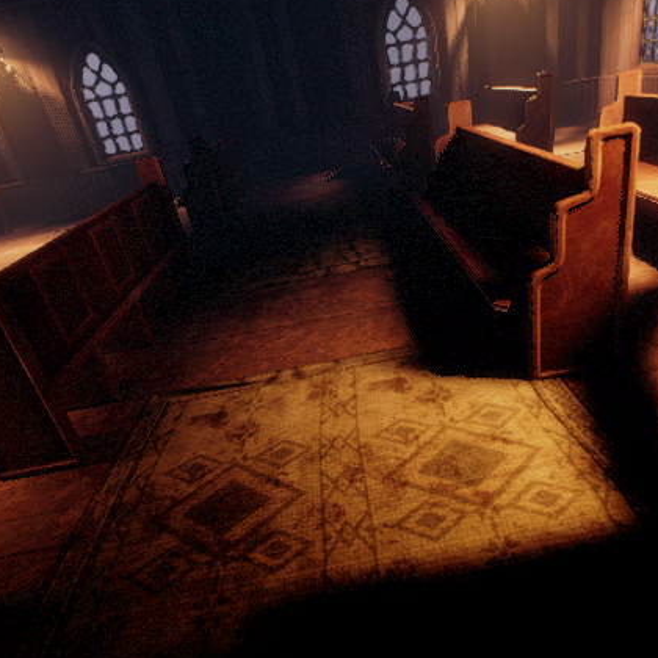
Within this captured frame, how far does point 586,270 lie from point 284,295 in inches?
113

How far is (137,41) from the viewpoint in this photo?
32.1 feet

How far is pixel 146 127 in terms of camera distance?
10.4 metres

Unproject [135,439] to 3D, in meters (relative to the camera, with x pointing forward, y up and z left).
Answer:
(3.11, -0.66, 1.14)

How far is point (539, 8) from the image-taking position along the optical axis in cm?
946

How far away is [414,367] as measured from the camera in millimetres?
3138

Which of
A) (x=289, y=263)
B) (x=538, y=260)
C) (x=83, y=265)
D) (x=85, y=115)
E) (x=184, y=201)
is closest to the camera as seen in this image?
(x=538, y=260)

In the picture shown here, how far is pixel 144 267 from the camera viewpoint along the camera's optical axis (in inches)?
177

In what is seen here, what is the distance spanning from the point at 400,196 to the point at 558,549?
6.14 m

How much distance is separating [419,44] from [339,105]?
71.1 feet

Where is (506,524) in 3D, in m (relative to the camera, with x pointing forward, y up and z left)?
(1.97, -0.79, -0.72)

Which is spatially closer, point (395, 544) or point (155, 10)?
point (395, 544)

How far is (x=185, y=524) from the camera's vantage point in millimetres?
2380

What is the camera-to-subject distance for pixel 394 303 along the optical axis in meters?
4.14

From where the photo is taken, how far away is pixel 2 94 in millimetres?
10222

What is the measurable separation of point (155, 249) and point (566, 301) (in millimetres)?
3657

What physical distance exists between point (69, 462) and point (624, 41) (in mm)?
11040

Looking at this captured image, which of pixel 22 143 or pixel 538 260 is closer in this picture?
pixel 538 260

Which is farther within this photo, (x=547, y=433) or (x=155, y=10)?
(x=155, y=10)

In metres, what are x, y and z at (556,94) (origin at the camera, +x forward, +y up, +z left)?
(10.10, 4.89, -4.79)

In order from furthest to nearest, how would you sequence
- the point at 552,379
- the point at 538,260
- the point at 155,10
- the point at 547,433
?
1. the point at 155,10
2. the point at 538,260
3. the point at 552,379
4. the point at 547,433

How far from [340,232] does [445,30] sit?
6191mm

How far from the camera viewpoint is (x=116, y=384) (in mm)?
3840
